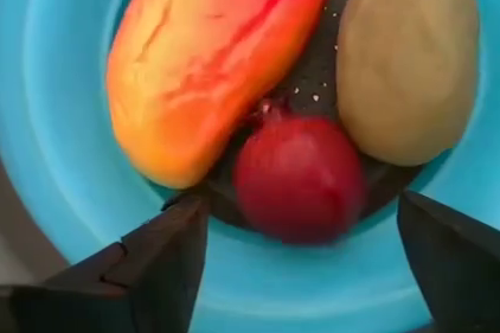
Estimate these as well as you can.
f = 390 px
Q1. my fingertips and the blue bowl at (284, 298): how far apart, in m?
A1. Distance is 0.031 m.

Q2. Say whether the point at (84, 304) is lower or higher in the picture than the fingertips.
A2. In the picture, the point at (84, 304) appears lower than the fingertips.

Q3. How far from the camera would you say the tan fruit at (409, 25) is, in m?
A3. The depth is 0.118 m.

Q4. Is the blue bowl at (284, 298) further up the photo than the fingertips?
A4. No.

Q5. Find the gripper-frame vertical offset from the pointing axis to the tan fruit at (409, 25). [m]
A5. Looks like 0.048 m up.

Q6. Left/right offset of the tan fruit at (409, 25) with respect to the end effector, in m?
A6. Should be 0.034 m to the right.

